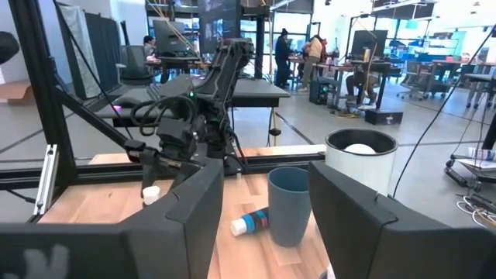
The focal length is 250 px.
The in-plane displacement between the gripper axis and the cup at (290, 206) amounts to 59 mm to the right and 180 mm down.
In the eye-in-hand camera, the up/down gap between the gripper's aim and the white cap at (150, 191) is 169 mm down.
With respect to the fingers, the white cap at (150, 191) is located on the left.
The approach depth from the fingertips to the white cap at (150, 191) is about 266 mm.
